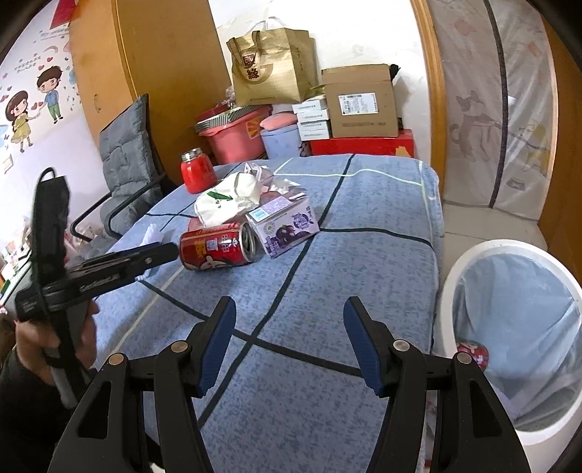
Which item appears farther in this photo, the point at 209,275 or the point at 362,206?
the point at 362,206

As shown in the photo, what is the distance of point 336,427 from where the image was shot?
0.357 feet

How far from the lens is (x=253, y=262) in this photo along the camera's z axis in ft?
0.878

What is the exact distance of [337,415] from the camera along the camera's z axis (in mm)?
116

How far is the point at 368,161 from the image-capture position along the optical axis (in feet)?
1.418

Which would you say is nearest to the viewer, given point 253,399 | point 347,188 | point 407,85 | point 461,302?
point 253,399

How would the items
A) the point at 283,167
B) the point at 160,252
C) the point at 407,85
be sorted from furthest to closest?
the point at 407,85, the point at 283,167, the point at 160,252

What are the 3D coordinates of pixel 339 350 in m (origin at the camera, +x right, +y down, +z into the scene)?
(0.037, 0.087, 0.157)

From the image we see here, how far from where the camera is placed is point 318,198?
1.165ft

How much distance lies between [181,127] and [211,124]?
0.448 ft

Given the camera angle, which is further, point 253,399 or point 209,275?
point 209,275

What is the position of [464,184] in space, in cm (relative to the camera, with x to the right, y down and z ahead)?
(97.4, -30.2, 98.5)

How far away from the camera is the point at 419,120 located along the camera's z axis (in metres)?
0.718

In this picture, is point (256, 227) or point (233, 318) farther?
point (256, 227)

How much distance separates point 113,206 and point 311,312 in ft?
2.717

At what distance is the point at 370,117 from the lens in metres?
0.675

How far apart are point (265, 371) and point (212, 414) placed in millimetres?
58

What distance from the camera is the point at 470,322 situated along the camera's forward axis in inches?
9.04

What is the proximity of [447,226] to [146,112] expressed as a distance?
54.25 inches

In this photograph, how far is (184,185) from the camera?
607mm

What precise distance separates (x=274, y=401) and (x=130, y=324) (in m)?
0.210

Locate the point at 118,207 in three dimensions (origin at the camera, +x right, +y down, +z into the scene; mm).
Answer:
(-463, -83, 482)

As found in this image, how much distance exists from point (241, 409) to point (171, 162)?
0.917 metres
